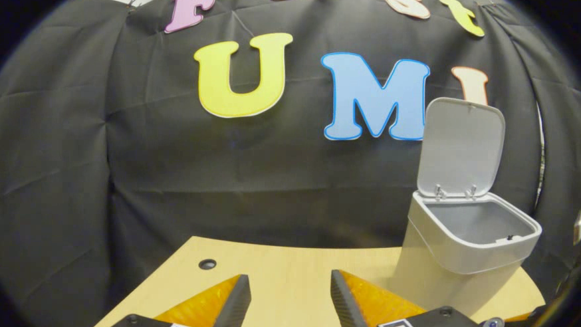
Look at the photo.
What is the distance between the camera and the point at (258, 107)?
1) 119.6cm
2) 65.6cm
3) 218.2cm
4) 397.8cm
2

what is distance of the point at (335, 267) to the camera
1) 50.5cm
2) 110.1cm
1

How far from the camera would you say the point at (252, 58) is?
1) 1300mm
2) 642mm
2

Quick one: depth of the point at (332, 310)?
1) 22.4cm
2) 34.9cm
2

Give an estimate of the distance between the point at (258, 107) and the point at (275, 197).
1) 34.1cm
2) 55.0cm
1

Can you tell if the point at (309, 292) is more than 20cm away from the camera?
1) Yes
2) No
1

